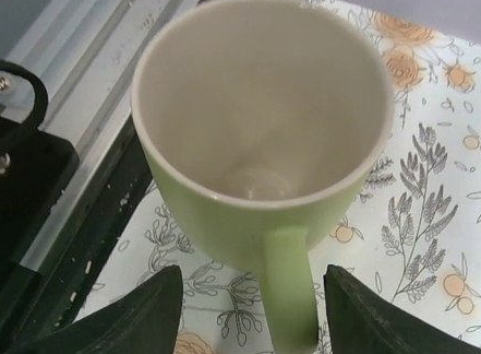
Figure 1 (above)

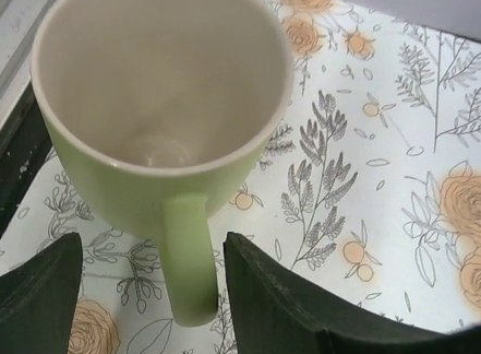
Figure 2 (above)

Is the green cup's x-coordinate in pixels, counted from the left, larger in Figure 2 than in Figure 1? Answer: no
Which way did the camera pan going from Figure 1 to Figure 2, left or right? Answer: right
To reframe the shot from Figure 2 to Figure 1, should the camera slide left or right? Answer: left
